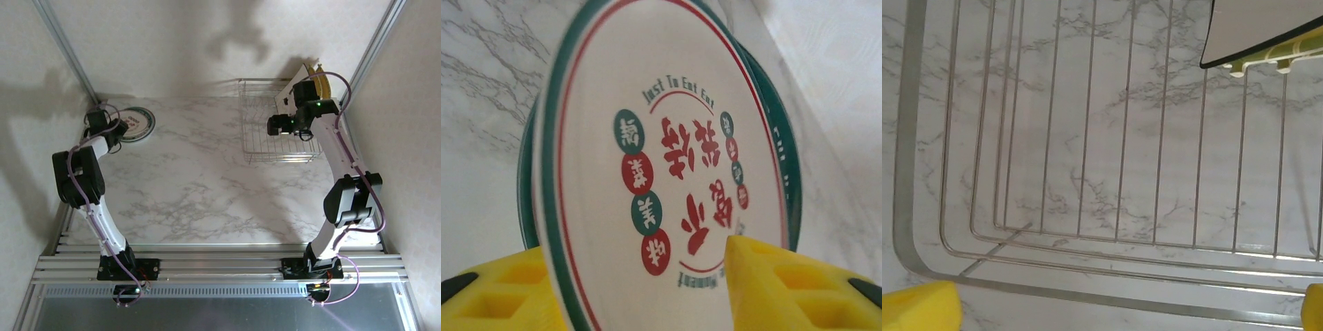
(1) Measure how far the square white plate at [1287, 5] is from the gripper's fingertips. Report lengths in centimeters.
Solution: 18.3
